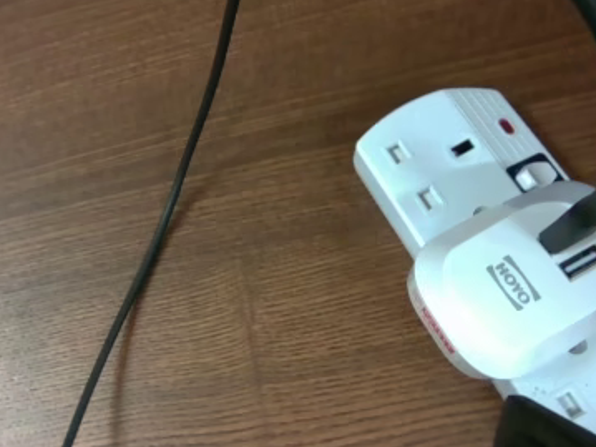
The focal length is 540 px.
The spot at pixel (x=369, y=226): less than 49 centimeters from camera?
Yes
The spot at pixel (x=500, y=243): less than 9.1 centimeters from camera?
No
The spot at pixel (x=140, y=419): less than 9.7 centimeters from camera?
No
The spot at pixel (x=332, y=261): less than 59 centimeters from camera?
Yes
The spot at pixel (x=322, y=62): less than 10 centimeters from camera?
No
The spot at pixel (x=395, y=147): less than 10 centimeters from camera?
No
